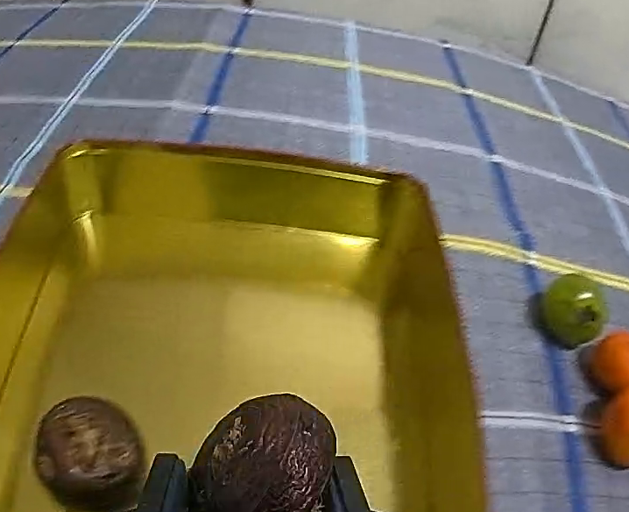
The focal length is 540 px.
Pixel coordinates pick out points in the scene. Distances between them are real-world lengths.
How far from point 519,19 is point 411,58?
18.49 inches

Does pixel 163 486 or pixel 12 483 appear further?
pixel 12 483

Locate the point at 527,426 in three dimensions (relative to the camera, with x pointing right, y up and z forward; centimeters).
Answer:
(10.0, -7.4, 22.4)

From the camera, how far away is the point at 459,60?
0.52 meters

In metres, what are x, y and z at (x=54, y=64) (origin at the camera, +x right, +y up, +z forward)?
(-0.210, 0.168, 0.394)

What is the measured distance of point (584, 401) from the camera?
0.24 meters

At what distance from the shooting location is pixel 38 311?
21.8 centimetres

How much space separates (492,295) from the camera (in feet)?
0.92

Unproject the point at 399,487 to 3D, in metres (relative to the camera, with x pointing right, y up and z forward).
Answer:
(0.035, -0.088, 0.194)

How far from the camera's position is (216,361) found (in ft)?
0.72

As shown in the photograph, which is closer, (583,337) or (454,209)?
(583,337)

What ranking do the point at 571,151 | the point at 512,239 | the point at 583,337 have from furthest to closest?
the point at 571,151 → the point at 512,239 → the point at 583,337

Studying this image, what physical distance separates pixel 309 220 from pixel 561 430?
0.533 ft

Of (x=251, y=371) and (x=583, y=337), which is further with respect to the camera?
(x=583, y=337)

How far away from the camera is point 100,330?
219mm

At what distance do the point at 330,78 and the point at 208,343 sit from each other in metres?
0.28

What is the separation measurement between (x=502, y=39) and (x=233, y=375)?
0.85 meters

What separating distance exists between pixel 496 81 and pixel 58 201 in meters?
0.43

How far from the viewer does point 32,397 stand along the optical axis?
0.19m

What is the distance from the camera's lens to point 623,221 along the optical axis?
0.37 meters

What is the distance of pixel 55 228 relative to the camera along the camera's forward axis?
0.23 metres

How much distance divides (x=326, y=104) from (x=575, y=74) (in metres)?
0.69

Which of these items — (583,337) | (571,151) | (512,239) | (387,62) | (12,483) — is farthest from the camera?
(387,62)
